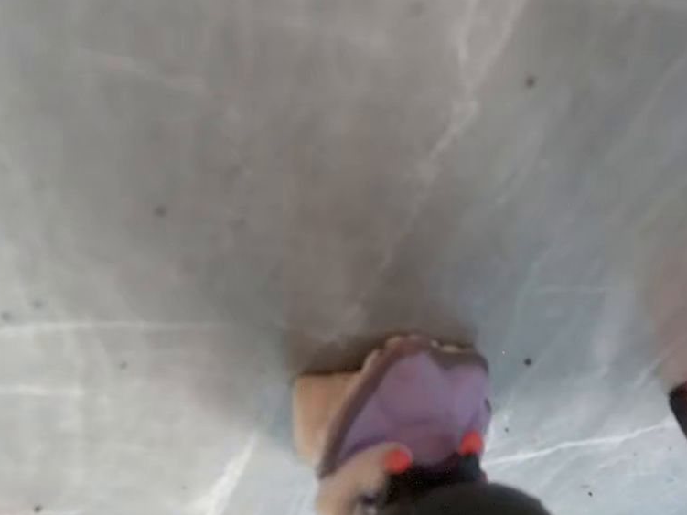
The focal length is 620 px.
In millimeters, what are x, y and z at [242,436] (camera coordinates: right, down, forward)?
(-15, 26, 98)

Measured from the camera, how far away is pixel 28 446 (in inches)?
3.53

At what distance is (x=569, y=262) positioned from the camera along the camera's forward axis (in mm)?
83

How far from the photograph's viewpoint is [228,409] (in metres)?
0.09

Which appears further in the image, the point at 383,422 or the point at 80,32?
the point at 383,422

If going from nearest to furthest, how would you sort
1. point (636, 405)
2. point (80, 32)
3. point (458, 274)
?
point (80, 32) < point (458, 274) < point (636, 405)

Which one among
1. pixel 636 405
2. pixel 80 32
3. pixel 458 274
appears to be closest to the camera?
pixel 80 32

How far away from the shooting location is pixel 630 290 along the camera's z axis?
9.0 centimetres

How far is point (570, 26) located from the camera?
0.06 m

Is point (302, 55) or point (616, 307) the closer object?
point (302, 55)

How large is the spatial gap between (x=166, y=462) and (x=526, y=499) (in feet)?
0.18

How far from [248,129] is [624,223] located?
0.166ft

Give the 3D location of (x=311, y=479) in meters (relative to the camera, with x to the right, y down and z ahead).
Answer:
(-0.005, 0.038, 0.113)

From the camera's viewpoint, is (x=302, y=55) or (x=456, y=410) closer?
(x=302, y=55)

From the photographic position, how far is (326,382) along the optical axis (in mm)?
88

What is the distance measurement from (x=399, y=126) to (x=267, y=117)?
13mm

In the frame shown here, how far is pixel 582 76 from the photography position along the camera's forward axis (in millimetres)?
62

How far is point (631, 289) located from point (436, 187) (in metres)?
0.04

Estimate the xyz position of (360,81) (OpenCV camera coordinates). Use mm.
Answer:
(2, -15, 58)

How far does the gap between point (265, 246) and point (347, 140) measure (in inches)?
0.61

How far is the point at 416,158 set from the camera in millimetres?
66

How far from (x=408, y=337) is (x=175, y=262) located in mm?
34

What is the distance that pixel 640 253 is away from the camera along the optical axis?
84 millimetres
